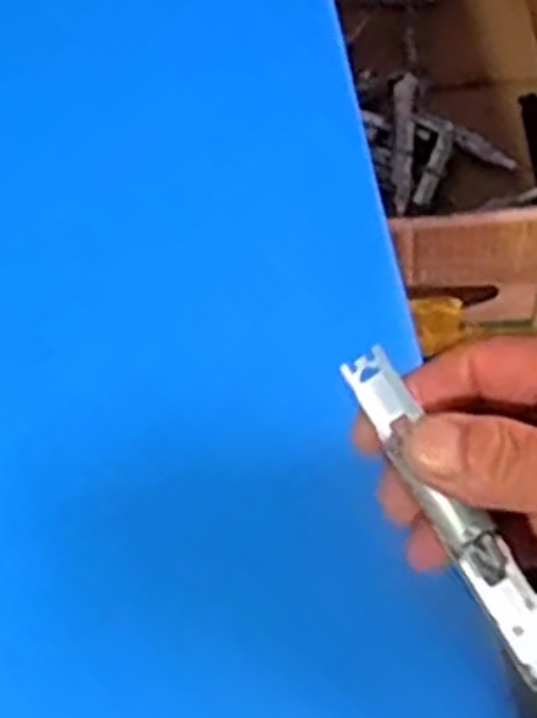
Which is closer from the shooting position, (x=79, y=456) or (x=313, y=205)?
(x=79, y=456)

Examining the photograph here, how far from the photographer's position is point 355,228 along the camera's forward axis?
1.514 feet

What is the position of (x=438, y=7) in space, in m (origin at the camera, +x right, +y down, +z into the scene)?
(0.166, -0.342, 1.031)

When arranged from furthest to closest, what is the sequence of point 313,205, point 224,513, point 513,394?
point 313,205, point 224,513, point 513,394

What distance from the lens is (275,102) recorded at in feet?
1.62

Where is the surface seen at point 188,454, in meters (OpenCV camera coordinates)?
(-0.032, 0.037, 0.432)

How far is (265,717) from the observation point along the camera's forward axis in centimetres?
38.3

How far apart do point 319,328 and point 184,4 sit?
0.19 meters

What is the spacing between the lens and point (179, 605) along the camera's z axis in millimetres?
404

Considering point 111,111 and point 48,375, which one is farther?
point 111,111

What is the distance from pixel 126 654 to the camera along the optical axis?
1.287 ft

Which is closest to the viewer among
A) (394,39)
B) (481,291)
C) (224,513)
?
(224,513)

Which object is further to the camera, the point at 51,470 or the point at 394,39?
the point at 394,39

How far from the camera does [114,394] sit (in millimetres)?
445

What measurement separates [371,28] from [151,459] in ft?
2.31

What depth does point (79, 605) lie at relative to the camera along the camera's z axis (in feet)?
1.31

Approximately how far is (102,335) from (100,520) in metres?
0.08

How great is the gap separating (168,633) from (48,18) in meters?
0.30

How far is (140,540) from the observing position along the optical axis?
16.33 inches

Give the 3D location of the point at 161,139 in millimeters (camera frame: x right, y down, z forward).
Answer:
(-50, -104, 500)

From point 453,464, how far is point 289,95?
238 mm

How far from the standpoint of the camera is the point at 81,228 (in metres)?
0.48
